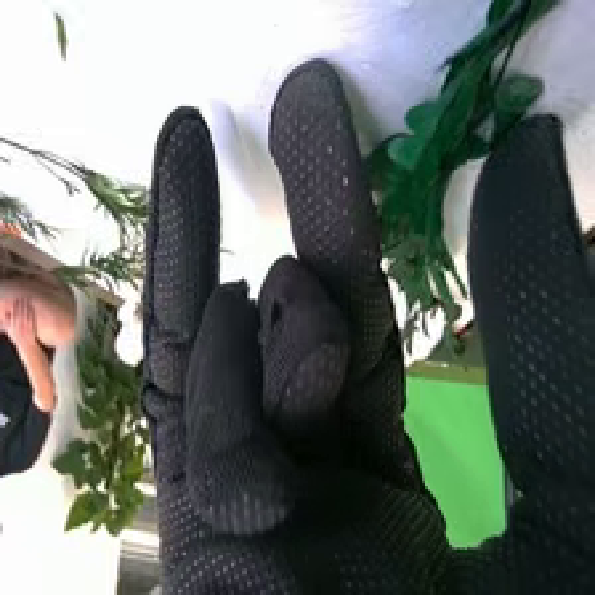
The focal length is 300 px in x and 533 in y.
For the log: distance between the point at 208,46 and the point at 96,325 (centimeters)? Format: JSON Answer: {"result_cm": 309.9}
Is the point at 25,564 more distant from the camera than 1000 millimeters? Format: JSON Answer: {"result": true}
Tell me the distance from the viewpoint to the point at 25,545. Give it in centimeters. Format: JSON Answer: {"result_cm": 219.5}
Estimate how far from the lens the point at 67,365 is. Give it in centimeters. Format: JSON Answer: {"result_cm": 250.7}
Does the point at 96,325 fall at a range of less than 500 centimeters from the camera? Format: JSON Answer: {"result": true}
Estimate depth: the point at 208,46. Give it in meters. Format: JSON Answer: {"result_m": 0.081}
